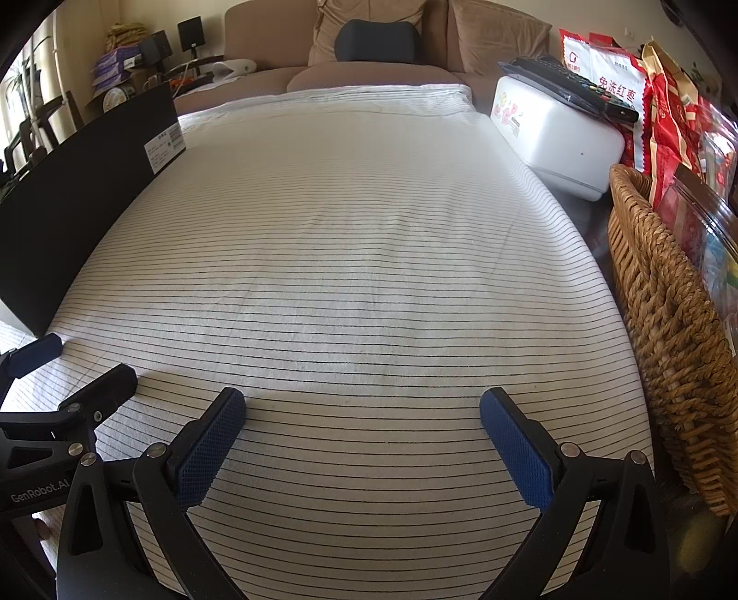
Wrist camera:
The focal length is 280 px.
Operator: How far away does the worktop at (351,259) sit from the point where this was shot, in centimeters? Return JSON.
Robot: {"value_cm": 16}
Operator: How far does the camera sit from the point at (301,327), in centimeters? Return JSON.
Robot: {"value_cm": 14}
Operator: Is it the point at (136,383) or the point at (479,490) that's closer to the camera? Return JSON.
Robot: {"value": "point at (479,490)"}
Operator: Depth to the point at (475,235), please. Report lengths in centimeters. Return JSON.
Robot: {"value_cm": 18}
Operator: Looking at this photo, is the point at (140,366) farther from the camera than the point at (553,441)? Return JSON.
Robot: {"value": true}
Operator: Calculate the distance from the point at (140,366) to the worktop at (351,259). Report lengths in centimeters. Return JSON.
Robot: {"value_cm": 14}
